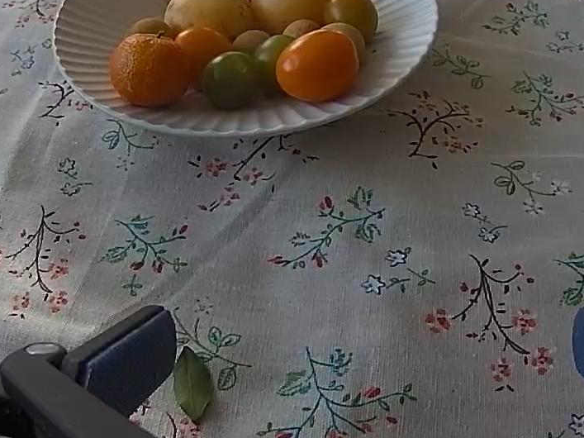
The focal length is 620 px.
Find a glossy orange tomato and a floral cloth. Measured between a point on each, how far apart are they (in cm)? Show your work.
Glossy orange tomato: at (317, 69), depth: about 26.6 cm
Floral cloth: at (377, 283), depth: about 24.7 cm
Difference across the image: about 9.3 cm
Depth difference = 26.6 - 24.7 = 1.9 cm
Total distance = sqrt(difference across the image^2 + depth difference^2) = sqrt(9.3^2 + 1.9^2) = 9.5 cm
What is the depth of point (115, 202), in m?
0.270
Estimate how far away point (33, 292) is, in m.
0.228
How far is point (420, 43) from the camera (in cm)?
30.0
